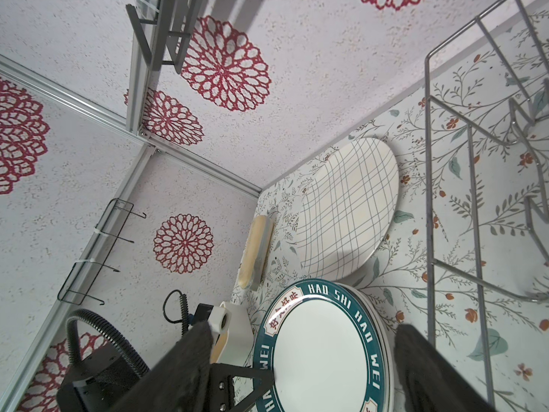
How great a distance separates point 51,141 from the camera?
72.3 cm

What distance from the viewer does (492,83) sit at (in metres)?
0.294

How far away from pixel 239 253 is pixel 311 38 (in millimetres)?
646

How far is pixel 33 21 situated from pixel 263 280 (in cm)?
70.6

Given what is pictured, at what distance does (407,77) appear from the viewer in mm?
431

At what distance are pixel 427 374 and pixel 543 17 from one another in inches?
17.20

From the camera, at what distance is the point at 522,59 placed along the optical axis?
0.270 m

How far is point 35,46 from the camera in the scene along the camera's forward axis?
62.8 cm

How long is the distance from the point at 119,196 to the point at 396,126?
0.728 metres

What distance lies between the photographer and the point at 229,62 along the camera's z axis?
52.2cm

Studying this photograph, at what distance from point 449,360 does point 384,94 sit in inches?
16.84

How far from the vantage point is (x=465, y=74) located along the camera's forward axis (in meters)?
0.334

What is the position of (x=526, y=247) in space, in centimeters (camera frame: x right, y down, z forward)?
(23.6, 3.6, 21.0)

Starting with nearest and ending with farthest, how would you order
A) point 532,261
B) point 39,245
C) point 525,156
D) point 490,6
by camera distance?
1. point 532,261
2. point 525,156
3. point 490,6
4. point 39,245

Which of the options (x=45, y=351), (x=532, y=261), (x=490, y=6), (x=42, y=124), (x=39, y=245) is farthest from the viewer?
(x=42, y=124)

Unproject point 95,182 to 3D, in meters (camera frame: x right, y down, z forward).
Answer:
(-0.481, -0.060, 0.747)

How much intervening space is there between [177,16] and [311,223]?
387 millimetres

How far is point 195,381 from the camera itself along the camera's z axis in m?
0.090

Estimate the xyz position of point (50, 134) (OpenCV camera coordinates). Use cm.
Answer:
(-57.8, -17.5, 72.5)

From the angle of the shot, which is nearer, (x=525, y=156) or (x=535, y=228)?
(x=535, y=228)

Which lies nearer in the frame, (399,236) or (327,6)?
(399,236)

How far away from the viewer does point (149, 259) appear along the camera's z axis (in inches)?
30.07
